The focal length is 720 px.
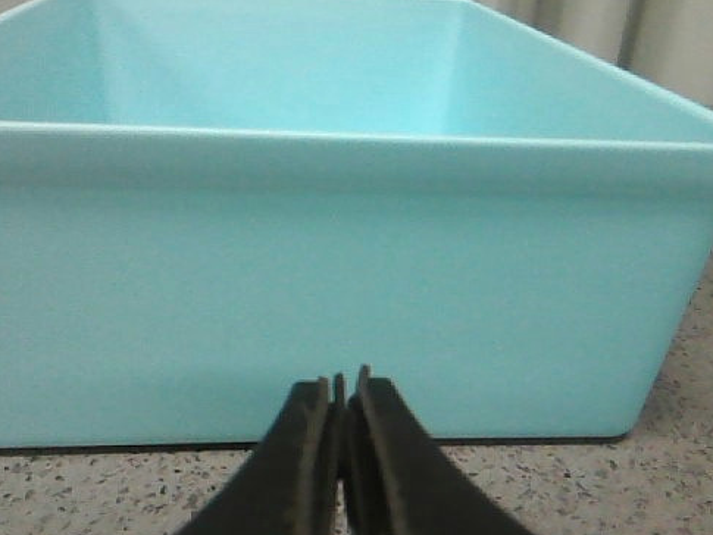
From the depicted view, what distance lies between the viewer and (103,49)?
1.432 ft

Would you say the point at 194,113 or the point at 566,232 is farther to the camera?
the point at 194,113

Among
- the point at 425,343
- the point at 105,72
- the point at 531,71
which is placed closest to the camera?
the point at 425,343

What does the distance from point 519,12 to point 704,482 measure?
1.640 feet

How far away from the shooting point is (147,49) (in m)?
0.44

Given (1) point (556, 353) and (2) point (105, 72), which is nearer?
(1) point (556, 353)

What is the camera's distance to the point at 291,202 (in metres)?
0.18

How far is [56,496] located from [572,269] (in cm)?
15.6

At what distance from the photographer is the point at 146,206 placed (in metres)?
0.18

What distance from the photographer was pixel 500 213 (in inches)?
7.40

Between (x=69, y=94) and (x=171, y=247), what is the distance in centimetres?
23.0

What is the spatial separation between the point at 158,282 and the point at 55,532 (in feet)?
0.23

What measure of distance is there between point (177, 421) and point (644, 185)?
0.15 metres

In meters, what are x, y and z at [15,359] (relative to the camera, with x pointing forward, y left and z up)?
(0.197, 0.093, -0.025)

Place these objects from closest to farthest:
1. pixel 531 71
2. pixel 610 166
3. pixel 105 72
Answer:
pixel 610 166 < pixel 531 71 < pixel 105 72

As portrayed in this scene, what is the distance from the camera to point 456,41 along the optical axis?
1.507ft

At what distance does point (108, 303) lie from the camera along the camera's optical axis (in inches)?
7.49

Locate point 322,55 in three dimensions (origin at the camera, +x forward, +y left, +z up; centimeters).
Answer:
(45.7, 2.1, 13.4)

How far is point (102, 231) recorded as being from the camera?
0.586ft

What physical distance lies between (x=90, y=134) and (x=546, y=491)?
16.3cm

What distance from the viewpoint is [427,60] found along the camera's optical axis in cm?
46.6

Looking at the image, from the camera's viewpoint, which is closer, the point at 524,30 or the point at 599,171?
the point at 599,171

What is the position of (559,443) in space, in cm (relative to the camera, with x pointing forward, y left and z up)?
(24.1, -6.7, -5.8)
